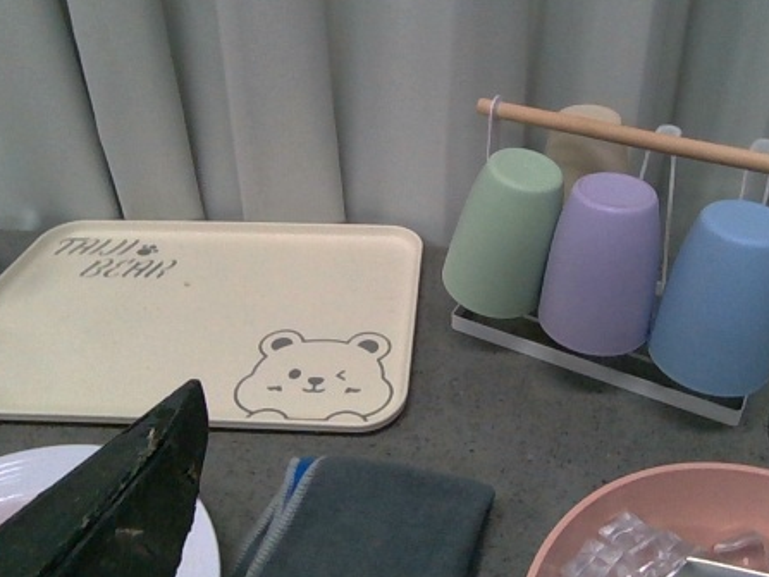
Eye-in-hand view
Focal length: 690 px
<question>the depth at the pale green cup at [496, 260]?
Options: 5 in | 8 in | 12 in | 19 in</question>
<answer>19 in</answer>
<question>The pale green cup at [496, 260] less wide than 4.7 in?
Options: Yes | No</question>
<answer>Yes</answer>
<question>How far off is the cup rack from whoever took this picture?
Options: 11 in | 68 in | 20 in | 37 in</question>
<answer>20 in</answer>
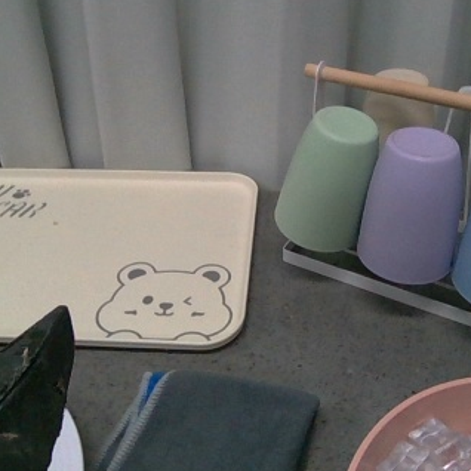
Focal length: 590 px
<question>the depth at the pale green cup at [319, 211]?
Options: 29 in | 64 in | 19 in | 43 in</question>
<answer>19 in</answer>
<question>How far off is the cup rack from whoever took this picture?
Options: 47 in | 20 in | 30 in | 72 in</question>
<answer>20 in</answer>
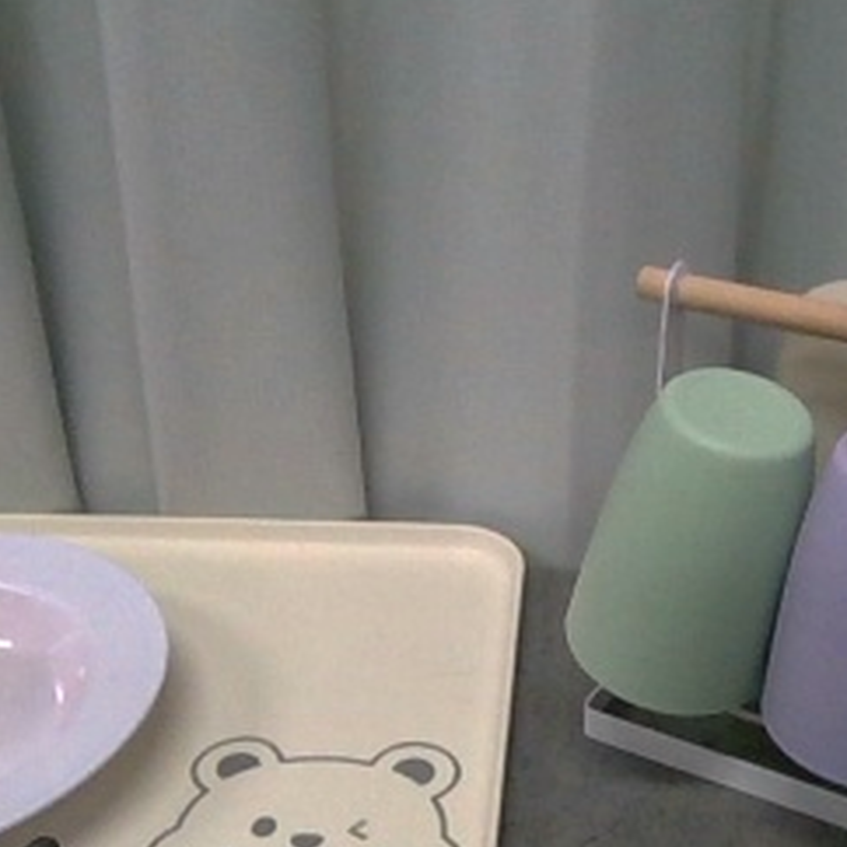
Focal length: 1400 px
<question>the depth at the pale green cup at [684, 572]?
Options: 38 in | 19 in</question>
<answer>19 in</answer>
